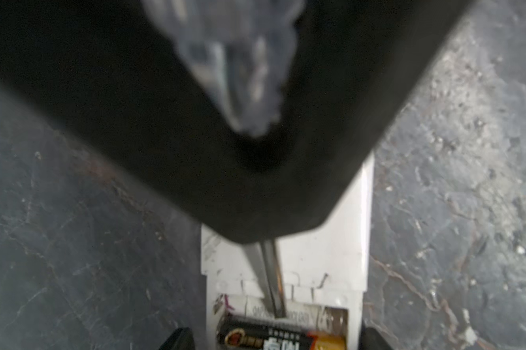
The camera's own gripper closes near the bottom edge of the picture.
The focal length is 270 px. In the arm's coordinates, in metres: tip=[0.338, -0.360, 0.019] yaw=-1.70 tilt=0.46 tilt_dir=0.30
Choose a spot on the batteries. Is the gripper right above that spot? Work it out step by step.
Batteries: at (282, 348)
Spot straight below the gripper: (270, 346)
Error right in the image ≈ 0.005 m
Error up in the image ≈ 0.003 m
Image right, in the arm's axes = (cos(yaw), sin(yaw)) = (cos(-1.70), sin(-1.70)) = (-0.129, -0.992)
Image up, in the arm's axes = (-sin(yaw), cos(yaw)) = (0.992, -0.129)
Move = error right × image right + error up × image up = 0.005 × (-0.129, -0.992) + 0.003 × (0.992, -0.129) = (0.002, -0.005) m
Goal = tip + move = (0.338, -0.360) + (0.002, -0.005) = (0.340, -0.365) m
Distance to move = √(0.002² + (-0.005)²) = 0.005 m
Lined up (within 0.02 m)? 0.005 < 0.02, so yes
